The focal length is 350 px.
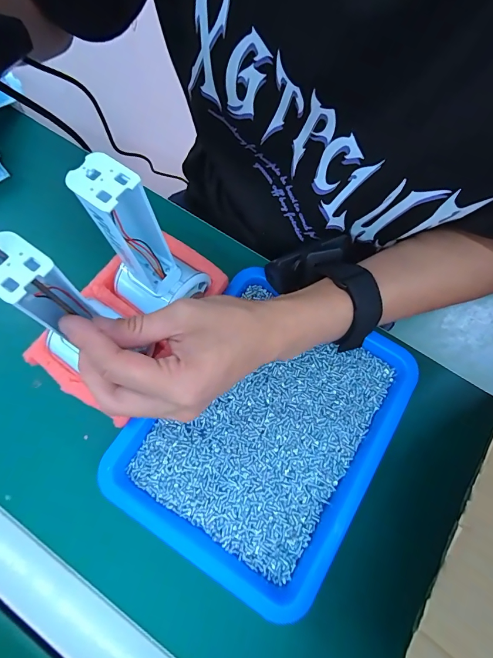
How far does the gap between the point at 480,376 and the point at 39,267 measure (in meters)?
1.215

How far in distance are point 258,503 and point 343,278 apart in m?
0.178

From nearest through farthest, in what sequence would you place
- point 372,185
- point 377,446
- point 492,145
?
point 492,145 < point 372,185 < point 377,446

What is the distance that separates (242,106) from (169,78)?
0.535 m

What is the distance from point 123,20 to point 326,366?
0.322 meters

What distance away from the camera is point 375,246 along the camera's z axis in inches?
11.62

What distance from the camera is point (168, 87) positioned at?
0.697m

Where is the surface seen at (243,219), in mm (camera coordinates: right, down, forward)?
(-4, -119, 385)

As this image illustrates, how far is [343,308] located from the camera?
9.26 inches

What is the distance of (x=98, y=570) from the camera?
0.259 metres

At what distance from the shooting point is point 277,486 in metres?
0.272

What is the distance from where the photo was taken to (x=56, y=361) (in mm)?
262

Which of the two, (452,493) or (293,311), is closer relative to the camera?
(293,311)

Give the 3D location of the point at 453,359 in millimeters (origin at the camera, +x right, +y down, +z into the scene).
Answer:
(642, 94, 1096)

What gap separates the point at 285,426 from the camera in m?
0.283

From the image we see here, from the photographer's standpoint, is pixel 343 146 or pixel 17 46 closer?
pixel 17 46

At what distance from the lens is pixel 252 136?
0.302 m

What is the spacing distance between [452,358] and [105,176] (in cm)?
117.6

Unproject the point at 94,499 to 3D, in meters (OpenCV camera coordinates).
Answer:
(-0.123, 0.138, 0.286)

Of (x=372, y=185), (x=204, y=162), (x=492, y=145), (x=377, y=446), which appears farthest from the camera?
(x=204, y=162)

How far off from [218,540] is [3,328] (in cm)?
25.8

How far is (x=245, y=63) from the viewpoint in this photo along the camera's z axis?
0.827ft

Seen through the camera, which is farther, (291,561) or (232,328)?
(291,561)
